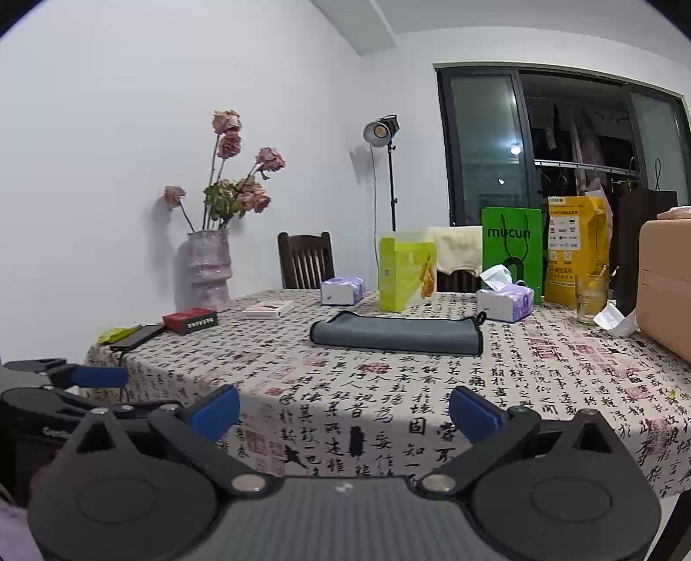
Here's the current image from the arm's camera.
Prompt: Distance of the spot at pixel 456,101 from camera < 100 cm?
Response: No

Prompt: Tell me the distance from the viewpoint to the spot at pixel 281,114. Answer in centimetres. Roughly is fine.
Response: Depth: 137 cm.

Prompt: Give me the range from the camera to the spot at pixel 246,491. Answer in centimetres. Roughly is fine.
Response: About 5 cm.

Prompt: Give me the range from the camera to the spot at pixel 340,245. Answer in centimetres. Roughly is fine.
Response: The camera is 195 cm from the spot at pixel 340,245.

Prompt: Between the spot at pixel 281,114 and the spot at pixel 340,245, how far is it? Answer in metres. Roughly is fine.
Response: They're about 0.86 m apart.

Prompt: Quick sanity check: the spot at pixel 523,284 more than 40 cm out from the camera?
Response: Yes

